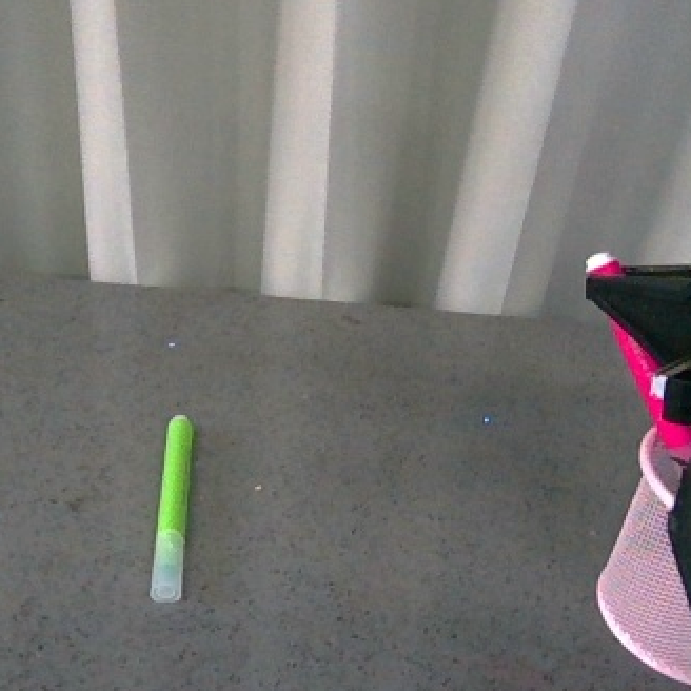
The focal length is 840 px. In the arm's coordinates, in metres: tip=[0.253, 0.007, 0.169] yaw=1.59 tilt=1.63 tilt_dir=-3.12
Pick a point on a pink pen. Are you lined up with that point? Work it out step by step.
Pink pen: at (677, 437)
Where the gripper would land if lowered vertically: below the picture
Gap right in the picture ~ 0.171 m
Gap up in the picture ~ 0.204 m
Picture right, in the arm's axes = (cos(yaw), sin(yaw)) = (cos(1.59), sin(1.59)) = (-0.019, 1.000)
Picture up, in the arm's axes = (-sin(yaw), cos(yaw)) = (-1.000, -0.019)
Move = gap right * picture right + gap up * picture up = 0.171 * (-0.019, 1.000) + 0.204 * (-1.000, -0.019) = (-0.207, 0.167) m
Target = tip + move = (0.253, 0.007) + (-0.207, 0.167) = (0.046, 0.174) m
Length of the move = sqrt((-0.207)**2 + 0.167**2) = 0.266 m
Lined up (within 0.02 m)? 0.266 >= 0.02, so no
